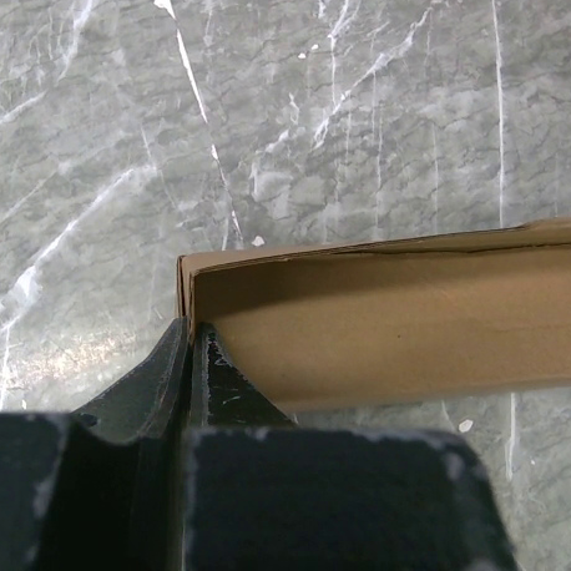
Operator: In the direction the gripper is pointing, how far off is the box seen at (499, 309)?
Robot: The fingertips would draw level with the box after a forward move of 2.2 centimeters.
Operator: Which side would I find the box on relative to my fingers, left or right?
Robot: To reach the box, the hand has to go right.
